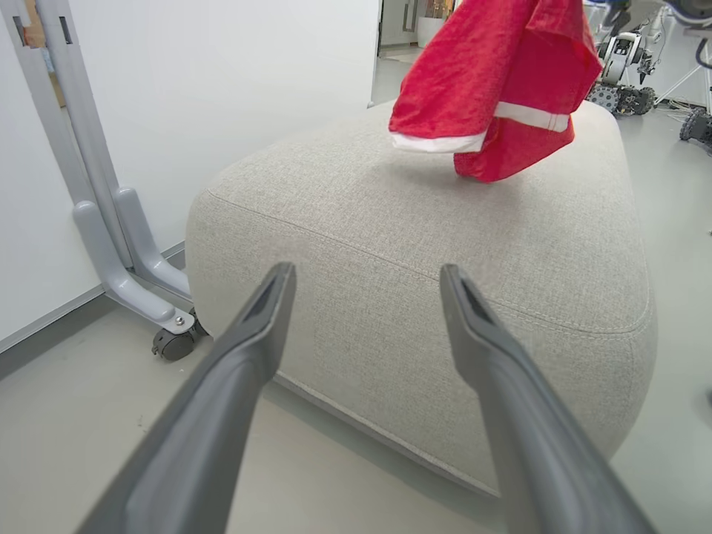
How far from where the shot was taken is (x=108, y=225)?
2.057 ft

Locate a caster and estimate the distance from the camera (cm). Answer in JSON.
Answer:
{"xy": [175, 342], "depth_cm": 61.3}

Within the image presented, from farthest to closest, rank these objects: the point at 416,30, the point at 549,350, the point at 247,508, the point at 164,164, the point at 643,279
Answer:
the point at 416,30
the point at 164,164
the point at 247,508
the point at 643,279
the point at 549,350

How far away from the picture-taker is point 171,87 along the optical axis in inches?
25.22

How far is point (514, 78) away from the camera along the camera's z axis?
1.093 feet

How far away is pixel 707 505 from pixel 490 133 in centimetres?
61.0

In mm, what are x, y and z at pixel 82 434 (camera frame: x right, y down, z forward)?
(-392, 241, 513)

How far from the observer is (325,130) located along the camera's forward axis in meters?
0.57

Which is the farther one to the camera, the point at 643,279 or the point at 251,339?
the point at 643,279

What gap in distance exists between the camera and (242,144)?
33.29 inches

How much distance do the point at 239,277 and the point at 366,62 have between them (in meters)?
1.05

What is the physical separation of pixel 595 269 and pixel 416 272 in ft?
0.54

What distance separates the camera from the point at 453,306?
3.69 inches

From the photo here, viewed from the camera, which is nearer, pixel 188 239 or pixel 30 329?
pixel 188 239

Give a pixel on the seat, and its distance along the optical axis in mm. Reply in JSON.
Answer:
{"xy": [401, 222], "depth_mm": 372}

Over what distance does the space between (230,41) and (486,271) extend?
0.70 metres

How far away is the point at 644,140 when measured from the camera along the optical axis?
2.03 meters

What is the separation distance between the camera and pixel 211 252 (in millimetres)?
444

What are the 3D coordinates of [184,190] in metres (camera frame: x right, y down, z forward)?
(-0.354, -0.159, 0.744)
